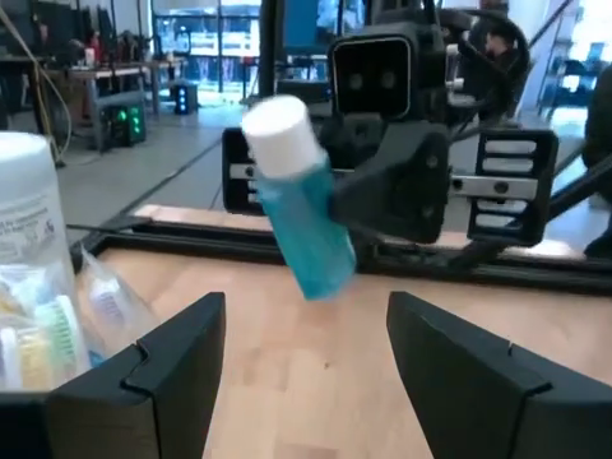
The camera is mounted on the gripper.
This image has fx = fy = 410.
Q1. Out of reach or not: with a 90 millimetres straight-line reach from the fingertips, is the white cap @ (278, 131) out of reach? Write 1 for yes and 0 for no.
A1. 0

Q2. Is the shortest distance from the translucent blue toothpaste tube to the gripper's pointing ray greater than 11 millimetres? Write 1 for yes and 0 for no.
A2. 1

